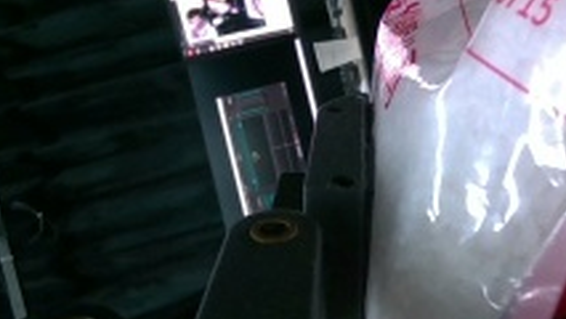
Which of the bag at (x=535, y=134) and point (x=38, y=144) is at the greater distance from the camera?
point (x=38, y=144)
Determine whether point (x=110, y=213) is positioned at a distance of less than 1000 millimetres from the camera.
no
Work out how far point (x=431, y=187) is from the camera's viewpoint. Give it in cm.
7.7 centimetres
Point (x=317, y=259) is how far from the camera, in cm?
7.3 centimetres
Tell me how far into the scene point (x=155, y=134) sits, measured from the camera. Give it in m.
2.595 metres
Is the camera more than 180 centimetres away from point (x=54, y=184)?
yes
